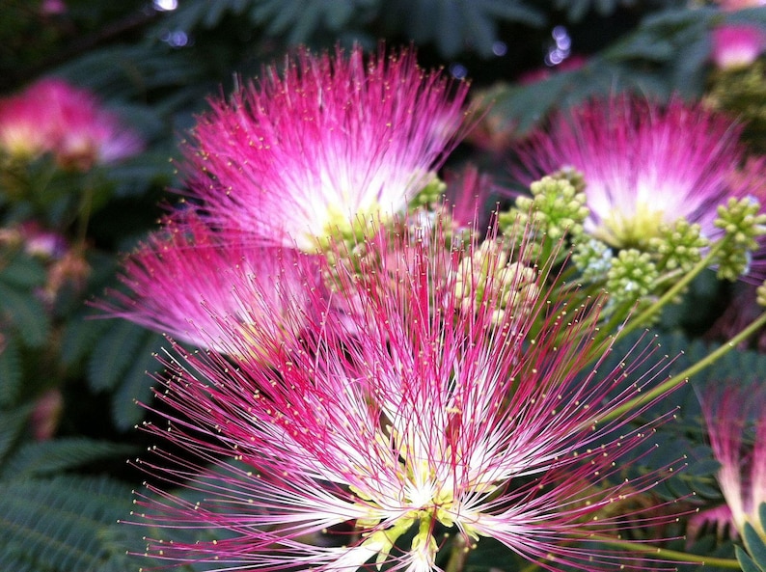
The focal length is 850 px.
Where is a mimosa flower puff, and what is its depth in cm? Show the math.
Pixel: (323, 146)
Opposite edges: (190, 190), (464, 97)
Span in the image = √((464 - 190)² + (190 - 97)²) = 289 px
Actual span ≈ 4.9 cm
Depth = focal length · actual span / span in the image = 850 · 4.9 / 289 = 14.4 cm
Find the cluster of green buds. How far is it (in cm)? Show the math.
Pixel: (495, 282)
Opposite edges: (456, 269), (538, 296)
Span in the image = √((538 - 456)² + (296 - 269)²) = 86 px
Actual span ≈ 1.2 cm
Depth = focal length · actual span / span in the image = 850 · 1.2 / 86 = 11.9 cm
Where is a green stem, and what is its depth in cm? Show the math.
Pixel: (670, 554)
Opposite edges: (588, 536), (739, 567)
Span in the image = √((739 - 588)² + (567 - 536)²) = 154 px
Actual span ≈ 2.2 cm
Depth = focal length · actual span / span in the image = 850 · 2.2 / 154 = 12.1 cm
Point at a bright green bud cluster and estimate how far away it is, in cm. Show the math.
Pixel: (550, 208)
Opposite edges: (500, 214), (585, 204)
Span in the image = √((585 - 500)² + (214 - 204)²) = 86 px
Actual span ≈ 1.4 cm
Depth = focal length · actual span / span in the image = 850 · 1.4 / 86 = 13.8 cm
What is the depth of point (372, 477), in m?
0.114
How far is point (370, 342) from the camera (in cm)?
11.4
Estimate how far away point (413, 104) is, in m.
0.144
